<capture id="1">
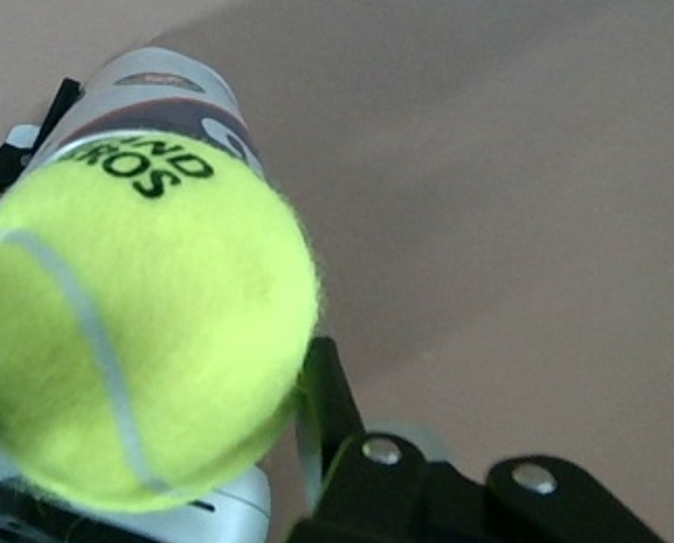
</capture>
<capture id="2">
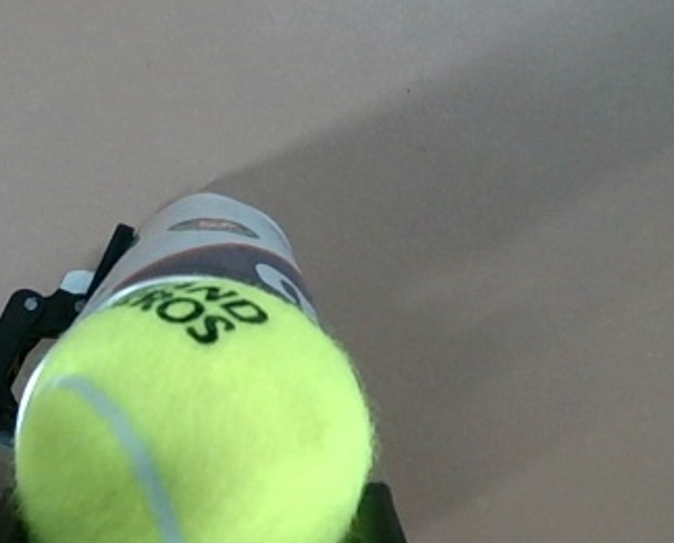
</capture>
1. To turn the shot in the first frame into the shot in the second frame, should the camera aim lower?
no
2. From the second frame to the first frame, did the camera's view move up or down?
down
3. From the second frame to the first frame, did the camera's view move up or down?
down
